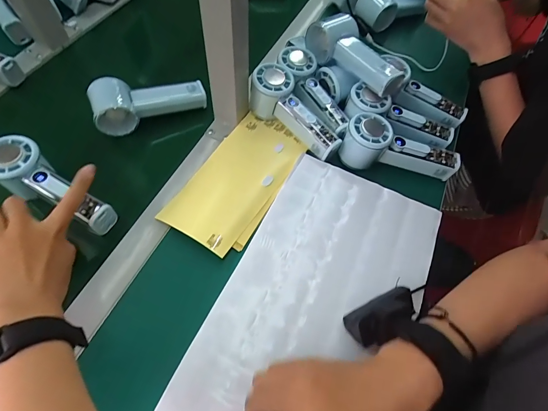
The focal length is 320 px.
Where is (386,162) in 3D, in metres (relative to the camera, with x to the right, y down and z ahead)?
(0.155, -0.059, 0.445)

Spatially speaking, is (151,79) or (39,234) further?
(151,79)

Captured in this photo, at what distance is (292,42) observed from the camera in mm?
534

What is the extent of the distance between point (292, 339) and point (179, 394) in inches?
4.47

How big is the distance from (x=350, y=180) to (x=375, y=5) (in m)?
0.41

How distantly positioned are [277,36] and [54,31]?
46.8 cm

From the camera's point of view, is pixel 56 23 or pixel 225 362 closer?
pixel 225 362

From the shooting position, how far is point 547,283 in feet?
0.98

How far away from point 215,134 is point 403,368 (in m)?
0.37

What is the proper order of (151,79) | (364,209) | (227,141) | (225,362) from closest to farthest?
(225,362)
(364,209)
(227,141)
(151,79)

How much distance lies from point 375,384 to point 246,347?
0.399ft

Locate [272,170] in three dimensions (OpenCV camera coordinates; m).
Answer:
(-0.002, -0.049, 0.446)

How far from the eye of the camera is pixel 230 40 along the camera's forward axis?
1.168 ft

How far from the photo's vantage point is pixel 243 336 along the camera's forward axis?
0.32 metres

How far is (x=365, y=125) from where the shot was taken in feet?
1.37

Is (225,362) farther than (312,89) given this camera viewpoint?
No

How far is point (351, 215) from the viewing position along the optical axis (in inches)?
15.65

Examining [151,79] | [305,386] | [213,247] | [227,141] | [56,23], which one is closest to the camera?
[305,386]

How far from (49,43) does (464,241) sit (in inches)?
37.37

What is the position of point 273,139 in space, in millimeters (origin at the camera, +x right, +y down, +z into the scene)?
(-1, -94, 463)

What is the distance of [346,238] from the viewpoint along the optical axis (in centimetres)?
38.3

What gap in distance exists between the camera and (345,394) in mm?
245

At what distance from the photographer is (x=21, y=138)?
0.37 meters
